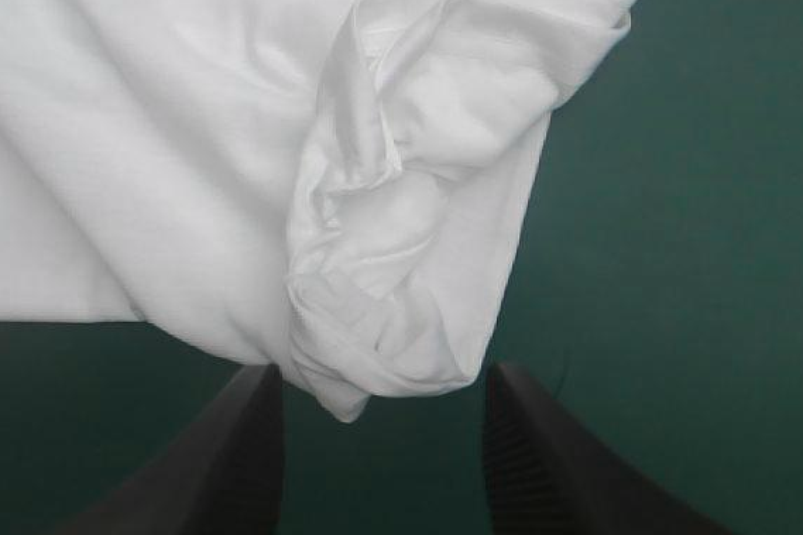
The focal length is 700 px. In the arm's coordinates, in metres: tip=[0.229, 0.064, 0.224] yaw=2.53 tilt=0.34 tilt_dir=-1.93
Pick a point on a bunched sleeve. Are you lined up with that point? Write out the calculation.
Bunched sleeve: pixel (385, 278)
Going straight down, the gripper lands at: (404, 309)
Error right in the image: about -0.007 m
Error up in the image: about 0.011 m
Image right, in the arm's axes = (cos(yaw), sin(yaw)) = (cos(2.53), sin(2.53)) = (-0.819, 0.574)
Image up, in the arm's axes = (-sin(yaw), cos(yaw)) = (-0.574, -0.819)
Move = error right * image right + error up * image up = -0.007 * (-0.819, 0.574) + 0.011 * (-0.574, -0.819) = (-0.001, -0.013) m
Target = tip + move = (0.229, 0.064) + (-0.001, -0.013) = (0.228, 0.051) m
Distance to move = sqrt((-0.001)^2 + (-0.013)^2) = 0.013 m
Lined up (within 0.02 m)? 0.013 < 0.02, so yes
